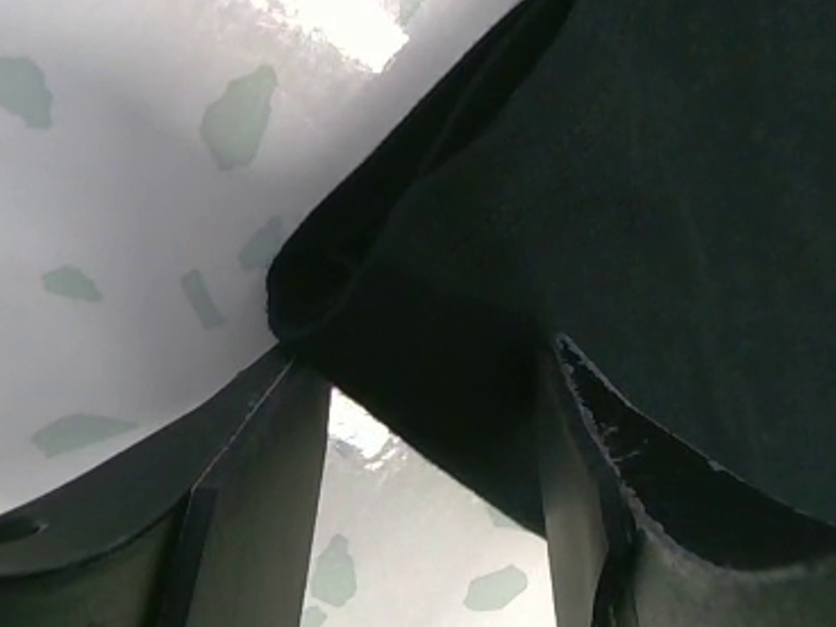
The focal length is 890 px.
Is the gripper more to the left than the black cloth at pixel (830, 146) is?
=> Yes
i need the depth for the black cloth
Answer in cm. Digits only.
=> 18.1
